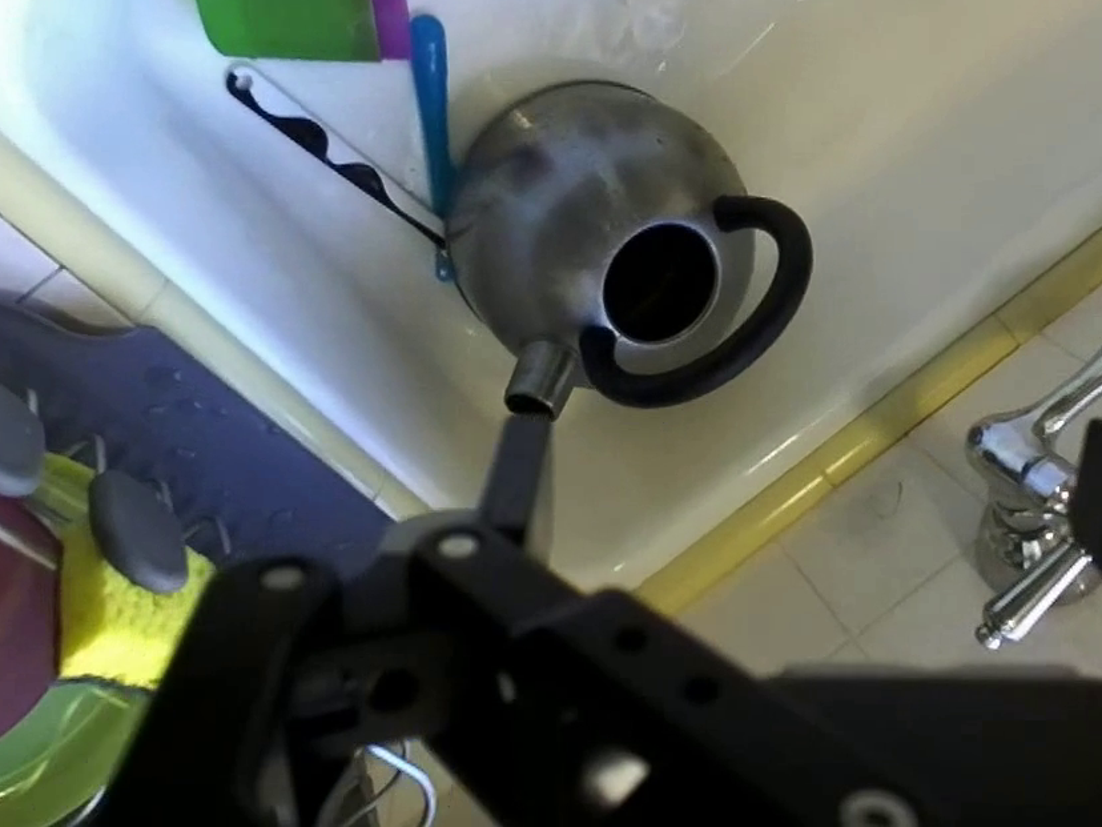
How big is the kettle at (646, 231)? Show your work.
Real size ≈ 18.2 cm
Endpoints: (470, 305), (746, 191)
Size in the image = √((746 - 470)² + (305 - 191)²) = 299 px
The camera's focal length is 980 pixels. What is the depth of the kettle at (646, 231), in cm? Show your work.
Depth = focal length · real size / size in the image = 980 · 18.2 / 299 = 59.7 cm
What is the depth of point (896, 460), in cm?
62.4
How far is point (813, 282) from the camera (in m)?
0.685
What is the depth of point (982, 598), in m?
0.540
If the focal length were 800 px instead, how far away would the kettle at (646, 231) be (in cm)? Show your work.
Depth = focal length · real size / size in the image = 800 · 18.2 / 299 = 48.7 cm
